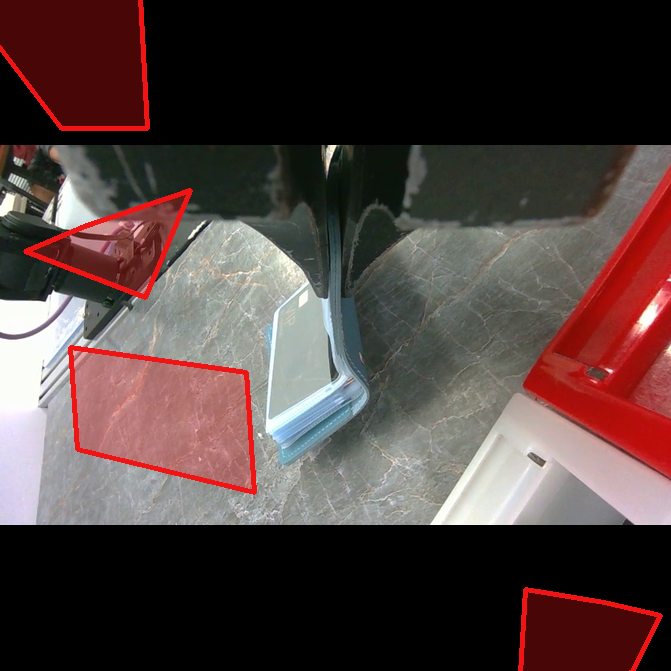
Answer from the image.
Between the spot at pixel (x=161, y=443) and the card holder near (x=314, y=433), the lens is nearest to the card holder near (x=314, y=433).
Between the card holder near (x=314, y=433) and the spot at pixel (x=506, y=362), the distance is 9.5cm.
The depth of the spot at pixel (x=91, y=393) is 44.5cm.
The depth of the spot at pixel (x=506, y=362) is 15.2cm.
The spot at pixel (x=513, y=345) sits 15.1cm from the camera.
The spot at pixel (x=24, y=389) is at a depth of 57.6cm.
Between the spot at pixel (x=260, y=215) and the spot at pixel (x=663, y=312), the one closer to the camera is the spot at pixel (x=260, y=215).
